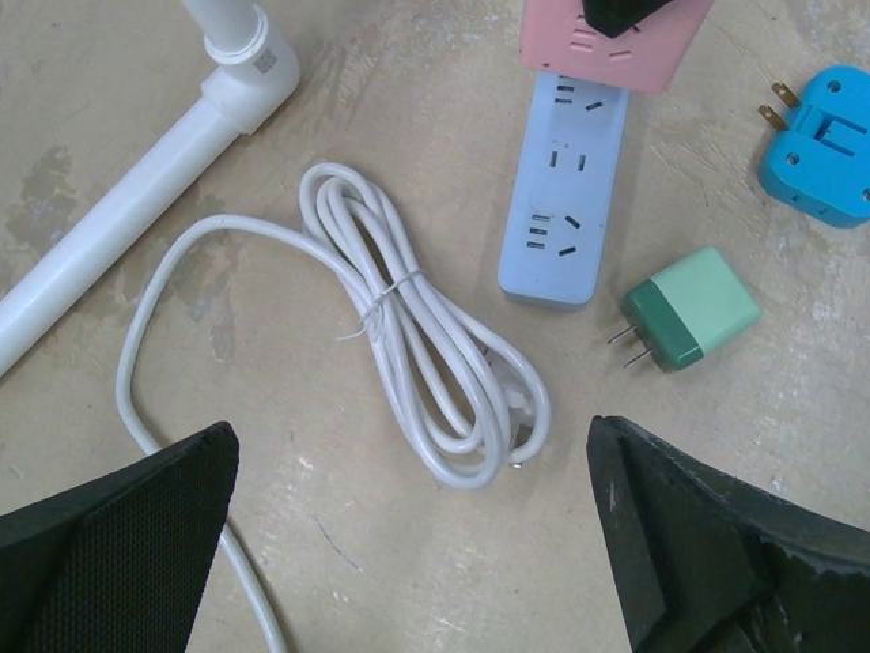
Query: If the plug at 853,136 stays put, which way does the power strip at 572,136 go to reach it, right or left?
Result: right
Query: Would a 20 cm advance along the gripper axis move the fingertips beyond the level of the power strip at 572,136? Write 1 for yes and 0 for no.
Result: 1
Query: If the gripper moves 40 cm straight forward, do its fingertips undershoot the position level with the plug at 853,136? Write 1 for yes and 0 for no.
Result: 0
